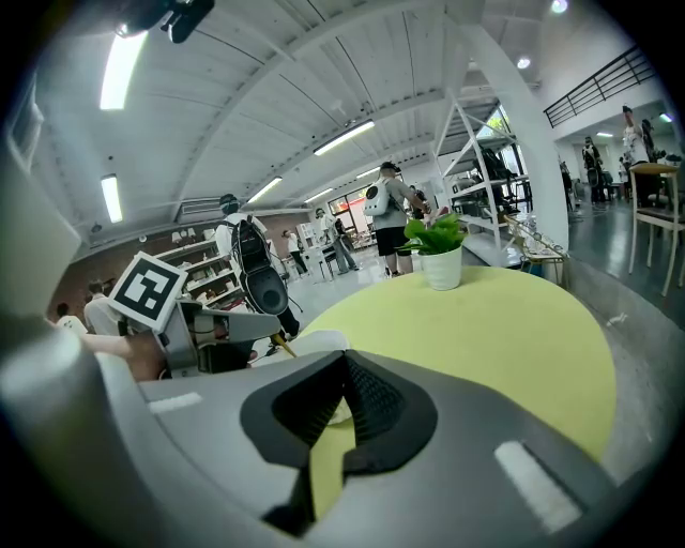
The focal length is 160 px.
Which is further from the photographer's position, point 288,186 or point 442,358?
point 288,186

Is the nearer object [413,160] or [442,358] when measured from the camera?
[442,358]

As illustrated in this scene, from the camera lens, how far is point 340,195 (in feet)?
13.807

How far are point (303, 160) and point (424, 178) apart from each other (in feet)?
10.625

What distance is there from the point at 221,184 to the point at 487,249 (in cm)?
470.6

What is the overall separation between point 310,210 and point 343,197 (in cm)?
96.4

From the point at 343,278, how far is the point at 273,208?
2.865 m

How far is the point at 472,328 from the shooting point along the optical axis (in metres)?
0.223

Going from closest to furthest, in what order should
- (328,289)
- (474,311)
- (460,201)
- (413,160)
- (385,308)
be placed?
(474,311) < (385,308) < (460,201) < (328,289) < (413,160)

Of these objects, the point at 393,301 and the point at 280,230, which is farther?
the point at 280,230

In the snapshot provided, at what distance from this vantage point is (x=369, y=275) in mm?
2879

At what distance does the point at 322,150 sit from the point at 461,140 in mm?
2149

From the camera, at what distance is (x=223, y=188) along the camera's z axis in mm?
2791

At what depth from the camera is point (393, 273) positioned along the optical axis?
216.3cm

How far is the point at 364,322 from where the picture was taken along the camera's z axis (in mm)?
373

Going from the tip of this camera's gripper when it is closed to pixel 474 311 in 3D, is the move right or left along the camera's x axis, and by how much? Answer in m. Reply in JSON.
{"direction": "right", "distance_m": 0.253}

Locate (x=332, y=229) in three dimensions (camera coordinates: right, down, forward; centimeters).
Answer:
(-27.2, -90.6, 340.5)

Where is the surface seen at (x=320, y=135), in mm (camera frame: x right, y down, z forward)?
(-433, -2419, 2352)

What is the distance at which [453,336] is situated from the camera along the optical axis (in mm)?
228

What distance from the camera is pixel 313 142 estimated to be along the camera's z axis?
8.254 ft

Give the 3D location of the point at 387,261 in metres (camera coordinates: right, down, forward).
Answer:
(0.564, -0.130, 2.077)

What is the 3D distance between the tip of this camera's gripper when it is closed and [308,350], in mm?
128

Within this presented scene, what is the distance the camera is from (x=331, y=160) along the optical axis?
335.7 centimetres

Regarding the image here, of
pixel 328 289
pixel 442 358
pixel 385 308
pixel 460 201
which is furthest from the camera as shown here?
pixel 328 289

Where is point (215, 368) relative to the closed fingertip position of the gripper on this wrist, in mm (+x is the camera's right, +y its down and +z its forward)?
(-151, 66, 42)

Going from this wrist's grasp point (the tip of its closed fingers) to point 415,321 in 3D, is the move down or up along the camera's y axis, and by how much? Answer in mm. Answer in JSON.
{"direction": "down", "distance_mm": 49}

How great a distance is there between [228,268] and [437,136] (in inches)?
222.12
